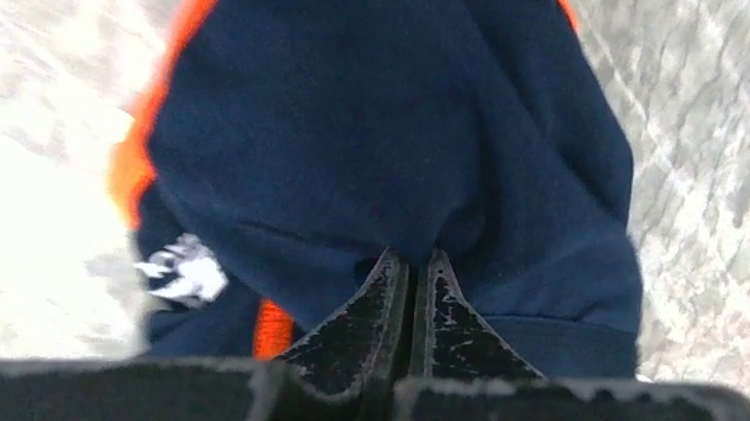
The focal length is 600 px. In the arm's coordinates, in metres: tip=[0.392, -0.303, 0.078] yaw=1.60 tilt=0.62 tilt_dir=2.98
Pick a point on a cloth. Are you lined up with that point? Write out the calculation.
Cloth: at (371, 113)
Spot straight below the gripper: (405, 195)
Gap right in the image ≈ -0.011 m
Gap up in the image ≈ 0.034 m
Image right, in the arm's axes = (cos(yaw), sin(yaw)) = (cos(1.60), sin(1.60)) = (-0.029, 1.000)
Image up, in the arm's axes = (-sin(yaw), cos(yaw)) = (-1.000, -0.029)
Move = gap right · image right + gap up · image up = -0.011 · (-0.029, 1.000) + 0.034 · (-1.000, -0.029) = (-0.034, -0.012) m
Target = tip + move = (0.392, -0.303) + (-0.034, -0.012) = (0.358, -0.315) m
Distance to move = √((-0.034)² + (-0.012)²) = 0.036 m
Lined up (within 0.02 m)? 0.036 ≥ 0.02, so no
